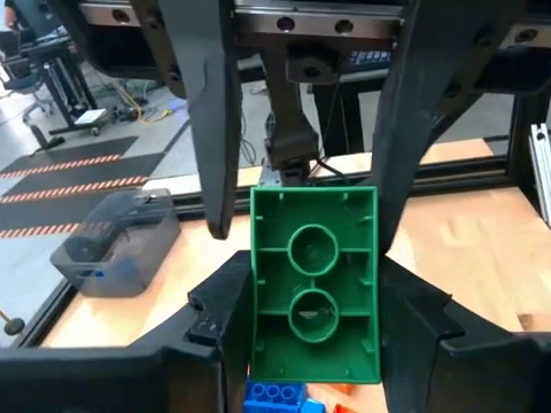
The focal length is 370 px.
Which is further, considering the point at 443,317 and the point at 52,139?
the point at 52,139

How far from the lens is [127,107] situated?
13.872 ft

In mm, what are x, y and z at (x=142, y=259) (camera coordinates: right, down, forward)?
(-208, 84, 581)

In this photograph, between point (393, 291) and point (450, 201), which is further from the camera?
point (450, 201)

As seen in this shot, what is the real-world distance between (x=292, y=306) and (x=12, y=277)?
2.65 meters

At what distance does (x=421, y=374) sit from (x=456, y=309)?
14 mm

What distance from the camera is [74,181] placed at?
310.9cm

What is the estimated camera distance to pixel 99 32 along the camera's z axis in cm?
14.0

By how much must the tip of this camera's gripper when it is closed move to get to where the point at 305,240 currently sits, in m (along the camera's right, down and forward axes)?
(-0.002, -0.011, -0.014)

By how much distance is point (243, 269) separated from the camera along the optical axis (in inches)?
3.66

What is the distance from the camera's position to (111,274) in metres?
0.55

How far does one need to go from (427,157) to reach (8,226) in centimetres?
302.8

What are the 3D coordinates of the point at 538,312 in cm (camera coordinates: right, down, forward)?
(29.6, 11.9, 41.3)

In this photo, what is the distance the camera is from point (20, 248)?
2.43m

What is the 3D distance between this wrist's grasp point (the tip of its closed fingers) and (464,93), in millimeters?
85

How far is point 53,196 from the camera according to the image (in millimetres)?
2964

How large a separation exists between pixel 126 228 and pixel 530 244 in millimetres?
683

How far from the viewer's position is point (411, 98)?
0.341 ft

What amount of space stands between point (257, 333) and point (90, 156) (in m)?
3.87

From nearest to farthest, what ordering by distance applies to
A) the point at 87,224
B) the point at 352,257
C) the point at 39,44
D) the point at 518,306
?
1. the point at 352,257
2. the point at 518,306
3. the point at 87,224
4. the point at 39,44

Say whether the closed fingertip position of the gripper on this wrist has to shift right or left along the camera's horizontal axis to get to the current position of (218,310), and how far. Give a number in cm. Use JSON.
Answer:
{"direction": "left", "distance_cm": 2.0}

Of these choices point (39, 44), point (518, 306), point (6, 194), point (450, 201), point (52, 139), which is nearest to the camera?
point (518, 306)

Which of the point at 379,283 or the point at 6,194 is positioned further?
the point at 6,194

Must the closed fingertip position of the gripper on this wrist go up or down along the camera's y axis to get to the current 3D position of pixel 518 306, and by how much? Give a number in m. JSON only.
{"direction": "down", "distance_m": 0.095}

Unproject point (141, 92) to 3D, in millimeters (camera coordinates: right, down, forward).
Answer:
(-1645, -1404, 4562)

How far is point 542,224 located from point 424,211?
15.8 centimetres

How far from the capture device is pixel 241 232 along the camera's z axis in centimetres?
65.4
